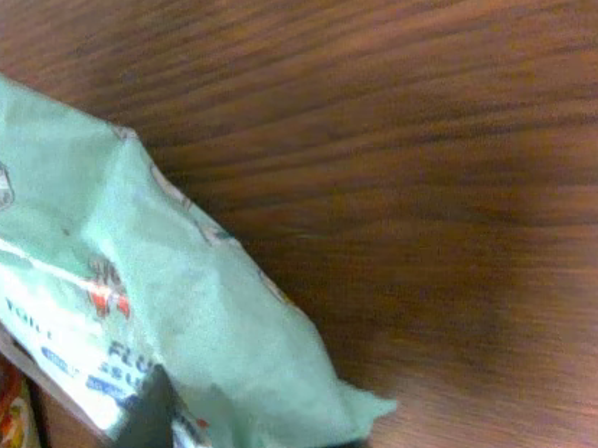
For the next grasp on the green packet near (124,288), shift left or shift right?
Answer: left
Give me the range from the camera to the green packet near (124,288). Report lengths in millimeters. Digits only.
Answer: 88
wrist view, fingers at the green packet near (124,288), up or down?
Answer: up
